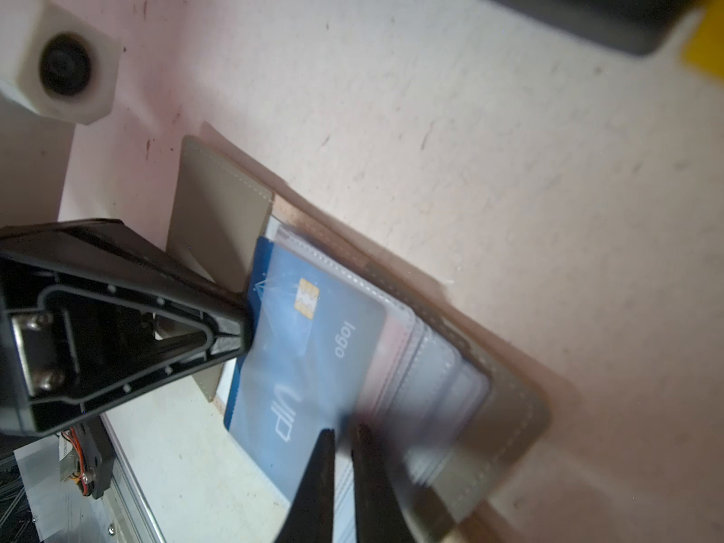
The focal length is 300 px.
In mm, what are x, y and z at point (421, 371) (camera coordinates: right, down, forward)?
(15, 25, 82)

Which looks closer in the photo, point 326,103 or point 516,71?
point 516,71

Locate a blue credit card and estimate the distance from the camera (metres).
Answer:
(303, 357), 0.101 metres

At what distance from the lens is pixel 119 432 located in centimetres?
24.4

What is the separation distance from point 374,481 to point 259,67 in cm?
12.5

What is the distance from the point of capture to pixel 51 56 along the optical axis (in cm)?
9.2

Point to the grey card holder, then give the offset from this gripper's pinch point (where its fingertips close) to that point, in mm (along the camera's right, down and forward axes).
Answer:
(506, 423), offset (41, -16, -19)

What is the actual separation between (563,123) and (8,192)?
178 millimetres

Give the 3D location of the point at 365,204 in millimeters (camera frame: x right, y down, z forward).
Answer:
(1, -19, 92)

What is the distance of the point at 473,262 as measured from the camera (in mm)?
78

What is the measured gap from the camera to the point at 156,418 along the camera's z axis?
0.199 meters

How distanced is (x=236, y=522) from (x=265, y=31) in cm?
21.2

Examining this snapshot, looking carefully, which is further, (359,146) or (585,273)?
(359,146)

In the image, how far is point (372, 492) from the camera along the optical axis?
0.068 m

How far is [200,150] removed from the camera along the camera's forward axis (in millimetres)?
123

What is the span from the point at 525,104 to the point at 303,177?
65 mm

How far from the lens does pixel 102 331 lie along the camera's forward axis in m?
0.115

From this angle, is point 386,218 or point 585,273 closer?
point 585,273

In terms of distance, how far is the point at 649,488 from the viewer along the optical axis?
0.219 feet
